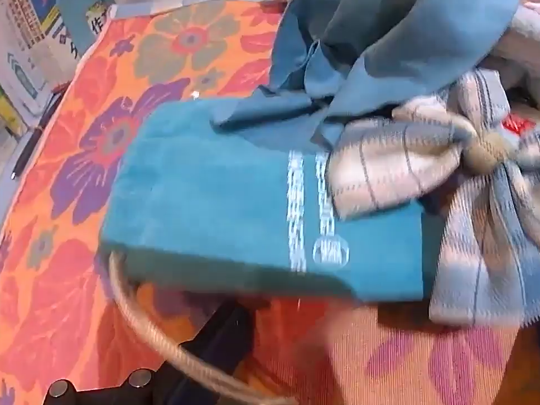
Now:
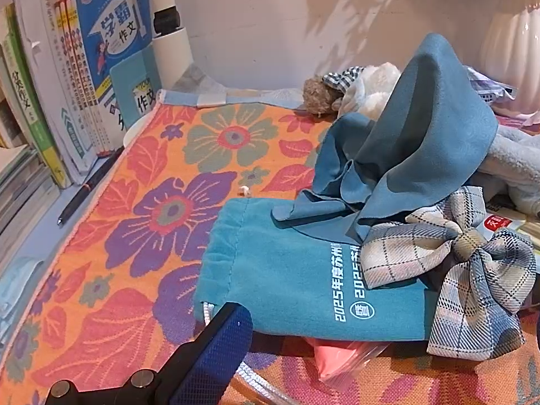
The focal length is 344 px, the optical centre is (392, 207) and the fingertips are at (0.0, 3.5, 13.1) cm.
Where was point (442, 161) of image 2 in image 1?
[446, 33]
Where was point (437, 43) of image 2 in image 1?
out of view
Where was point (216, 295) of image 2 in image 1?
[126, 239]
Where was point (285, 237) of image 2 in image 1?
[226, 148]
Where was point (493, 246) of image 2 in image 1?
[524, 156]
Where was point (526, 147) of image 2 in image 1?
out of view
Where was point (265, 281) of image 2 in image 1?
[194, 215]
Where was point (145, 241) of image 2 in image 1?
[88, 178]
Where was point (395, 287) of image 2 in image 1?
[379, 217]
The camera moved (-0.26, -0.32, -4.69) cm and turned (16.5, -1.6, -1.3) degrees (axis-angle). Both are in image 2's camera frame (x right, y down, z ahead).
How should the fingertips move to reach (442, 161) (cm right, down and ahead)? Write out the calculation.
In image 1: (446, 33)
Lens distortion: too large to triangulate
Depth by eye ≈ 14.9 cm
Right of the camera = (x - centre x) × depth / focal length = (442 - 392) × 14.9 / 344 = 2.2 cm
Down from the camera = (y - centre y) × depth / focal length = (161 - 207) × 14.9 / 344 = -2.0 cm
Offset = (right, down, depth) - fingertips = (2.2, -2.0, 14.9) - (0.0, 3.5, 13.1) = (2.2, -5.5, 1.8) cm
Between the fingers? no
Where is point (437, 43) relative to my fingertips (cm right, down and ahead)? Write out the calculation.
In image 1: out of view, so can't triangulate
Depth by eye ≈ 14.4 cm
Right of the camera ≈ 2.1 cm
Down from the camera ≈ -7.5 cm
Offset = (right, down, depth) - fingertips = (2.1, -7.5, 14.4) - (0.0, 3.5, 13.1) = (2.1, -11.0, 1.3) cm
Between the fingers? no
